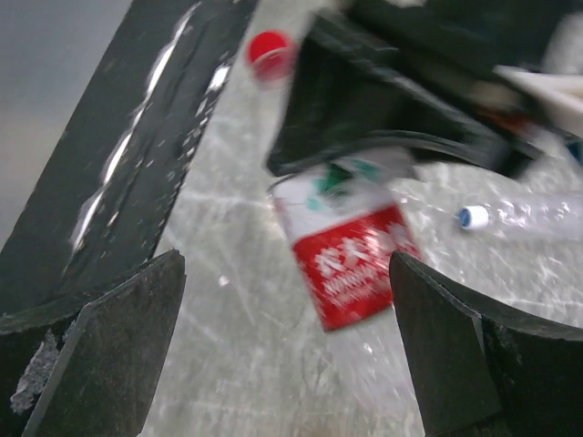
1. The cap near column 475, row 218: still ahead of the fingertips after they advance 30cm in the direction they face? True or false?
false
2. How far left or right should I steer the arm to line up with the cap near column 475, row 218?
22.7cm right
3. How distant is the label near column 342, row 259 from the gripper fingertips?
3.4cm
